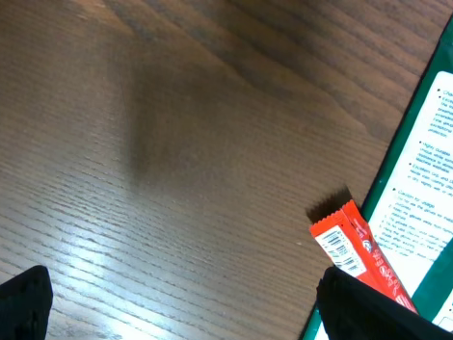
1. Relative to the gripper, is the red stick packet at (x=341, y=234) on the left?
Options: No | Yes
No
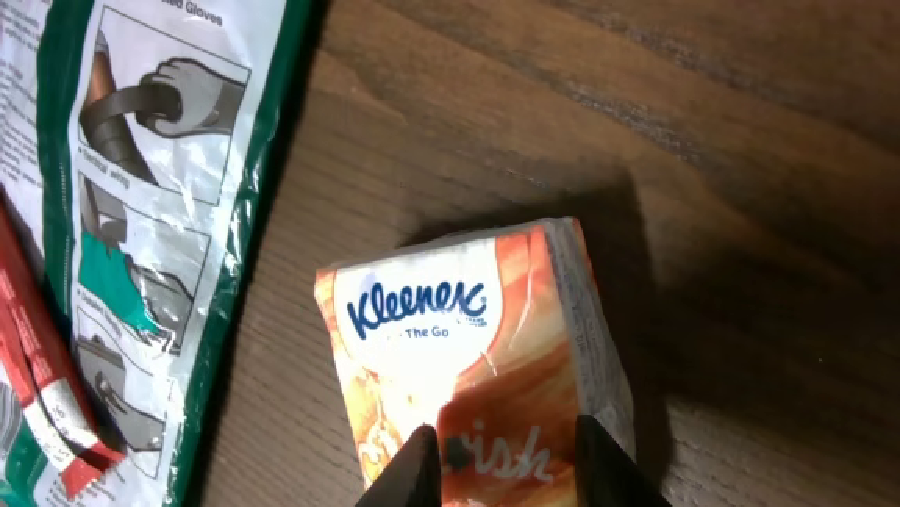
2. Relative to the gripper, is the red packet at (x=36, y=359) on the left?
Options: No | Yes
Yes
